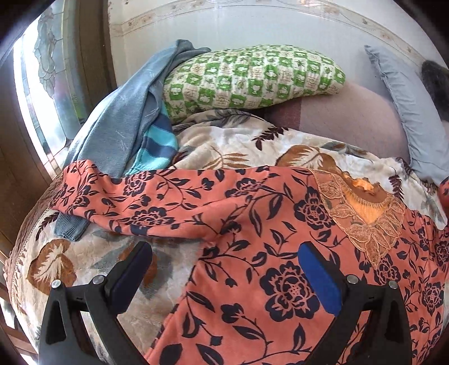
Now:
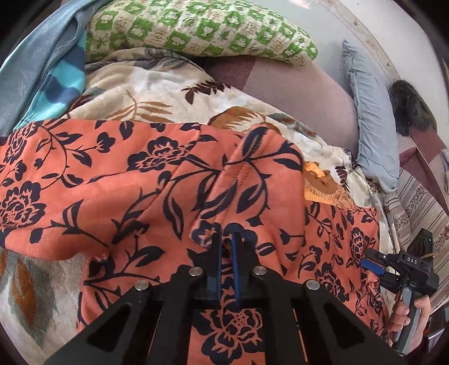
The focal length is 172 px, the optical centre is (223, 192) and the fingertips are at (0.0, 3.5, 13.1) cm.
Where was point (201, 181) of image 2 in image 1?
[270, 199]
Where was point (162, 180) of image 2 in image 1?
[248, 200]
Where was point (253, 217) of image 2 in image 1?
[310, 220]
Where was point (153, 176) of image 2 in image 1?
[242, 198]
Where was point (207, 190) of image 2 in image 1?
[275, 205]
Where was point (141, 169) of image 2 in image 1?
[234, 196]
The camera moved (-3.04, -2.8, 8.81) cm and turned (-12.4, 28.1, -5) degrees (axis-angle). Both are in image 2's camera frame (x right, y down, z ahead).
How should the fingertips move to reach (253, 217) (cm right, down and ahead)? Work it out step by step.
In image 1: (310, 220)
Lens distortion: too large to triangulate
Depth ≈ 12.4 cm
Right of the camera = (x - centre x) * depth / focal length = (253 - 223) * 12.4 / 172 = 2.2 cm
Down from the camera = (y - centre y) * depth / focal length = (217 - 192) * 12.4 / 172 = 1.8 cm
From the fingertips = (right, down, depth) - fingertips = (2.2, 1.8, 12.4) - (0.0, 3.5, 13.1) = (2.2, -1.7, -0.7) cm
Between the fingers? no
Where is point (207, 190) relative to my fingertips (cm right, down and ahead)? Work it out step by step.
In image 1: (275, 205)
Lens distortion: small
Without the rotation = (275, 205) rotated by (12.4, -28.1, 5) degrees = (189, 168)
Shift in y = 168 - 190 = -22 px
Pixels from centre = 168 - 192 = -24 px
Depth = (focal length * move down - pixels from centre * move ahead) / shift = (172 * (-2.8) - (-24) * 8.81) / (-22) = (-481.6 - (-211.44)) / (-22) = -270.16 / (-22) = 12.3 cm
Right of the camera = (x - centre x) * depth / focal length = (207 - 223) * 12.3 / 172 = -1.1 cm
Down from the camera = (y - centre y) * depth / focal length = (190 - 192) * 12.3 / 172 = -0.1 cm
From the fingertips = (right, down, depth) - fingertips = (-1.1, -0.1, 12.3) - (0.0, 3.5, 13.1) = (-1.1, -3.6, -0.8) cm
Between the fingers? no
